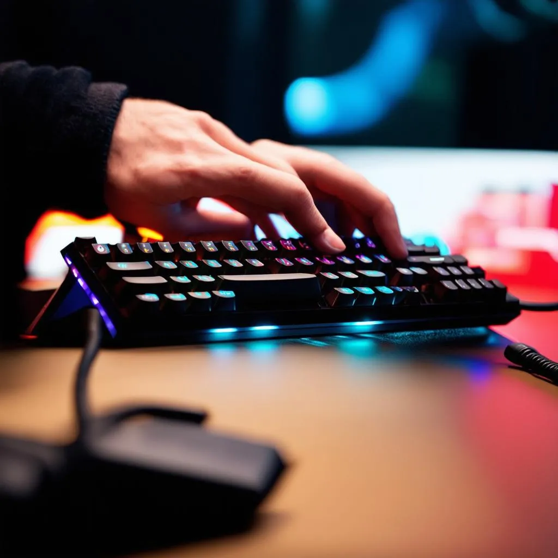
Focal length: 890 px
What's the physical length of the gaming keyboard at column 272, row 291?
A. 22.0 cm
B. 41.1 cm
B

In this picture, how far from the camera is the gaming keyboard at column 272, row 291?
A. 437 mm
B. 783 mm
B

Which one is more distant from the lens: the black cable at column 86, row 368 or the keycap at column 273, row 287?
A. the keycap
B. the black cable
A

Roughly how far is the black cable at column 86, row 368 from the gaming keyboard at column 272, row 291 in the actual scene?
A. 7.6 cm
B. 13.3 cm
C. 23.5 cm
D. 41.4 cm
C

